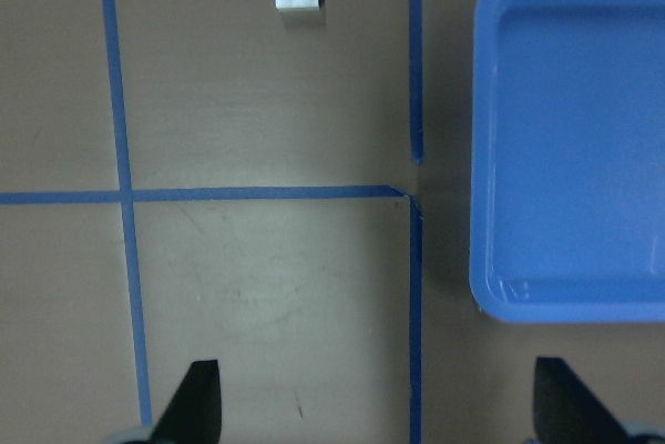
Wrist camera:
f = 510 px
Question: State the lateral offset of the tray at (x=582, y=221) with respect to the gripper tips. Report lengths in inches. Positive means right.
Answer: +7.1

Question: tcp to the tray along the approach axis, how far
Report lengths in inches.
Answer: 9.8

